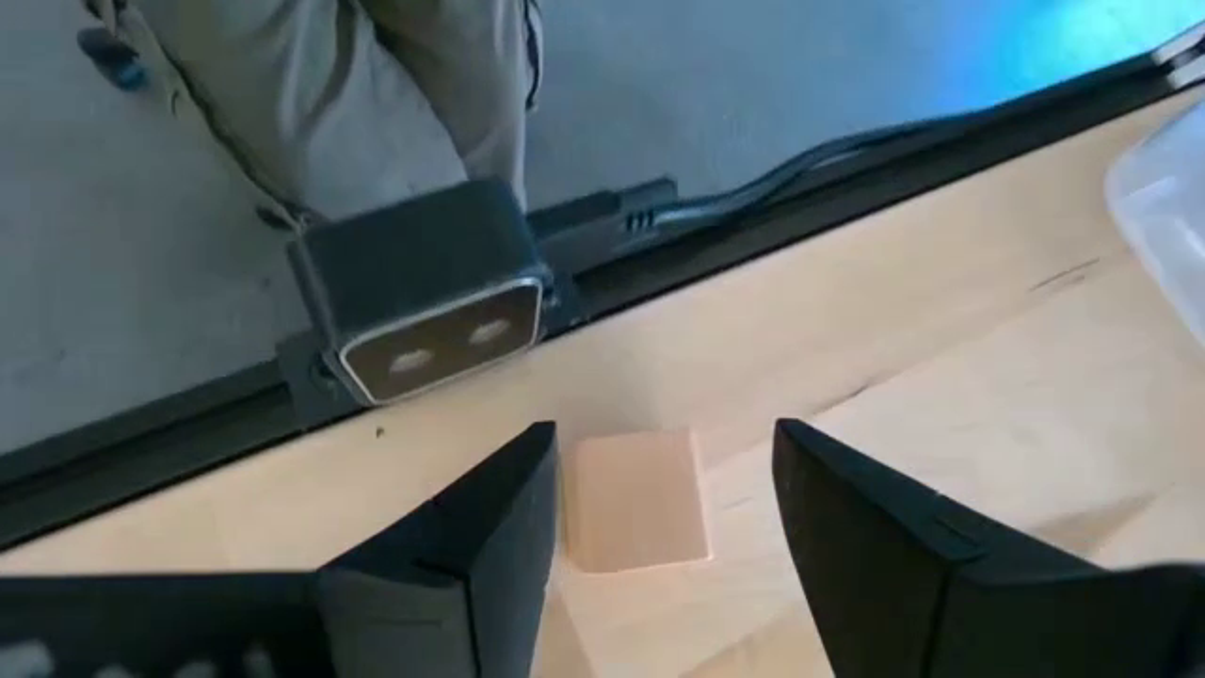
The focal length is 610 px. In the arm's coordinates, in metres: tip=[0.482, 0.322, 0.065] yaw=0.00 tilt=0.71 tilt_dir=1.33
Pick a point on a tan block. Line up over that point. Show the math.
Tan block: at (641, 500)
Where the gripper would land: (629, 466)
Error right in the image ≈ 0.003 m
Error up in the image ≈ -0.008 m
Image right, in the arm's axes = (cos(yaw), sin(yaw)) = (cos(0.00), sin(0.00)) = (1.000, 0.000)
Image up, in the arm's axes = (-sin(yaw), cos(yaw)) = (0.000, 1.000)
Move = error right * image right + error up * image up = 0.003 * (1.000, 0.000) + (-0.008) * (0.000, 1.000) = (0.003, -0.008) m
Goal = tip + move = (0.482, 0.322) + (0.003, -0.008) = (0.485, 0.314) m
Length of the move = sqrt(0.003^2 + (-0.008)^2) = 0.009 m
Lined up before moving (within 0.02 m)? 0.009 < 0.02, so yes
